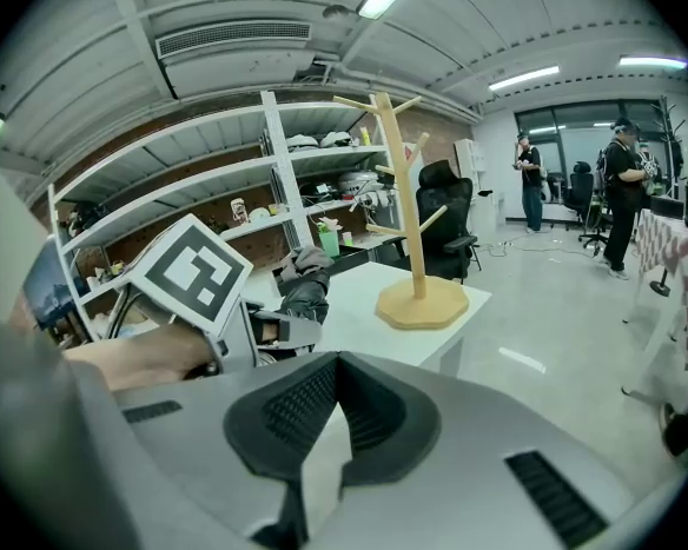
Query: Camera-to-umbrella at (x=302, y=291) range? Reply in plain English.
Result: From the viewpoint of this photo, the umbrella at (x=302, y=291) is 27.3 cm away.
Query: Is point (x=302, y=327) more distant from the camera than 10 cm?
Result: Yes
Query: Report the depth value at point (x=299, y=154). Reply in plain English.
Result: Point (x=299, y=154) sits 111.8 cm from the camera.
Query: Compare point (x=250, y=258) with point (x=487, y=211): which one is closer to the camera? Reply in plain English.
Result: Of point (x=250, y=258) and point (x=487, y=211), the one in front from the camera's view is point (x=250, y=258).
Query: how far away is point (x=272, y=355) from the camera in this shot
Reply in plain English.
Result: The distance from the camera to point (x=272, y=355) comes out to 16.4 cm.
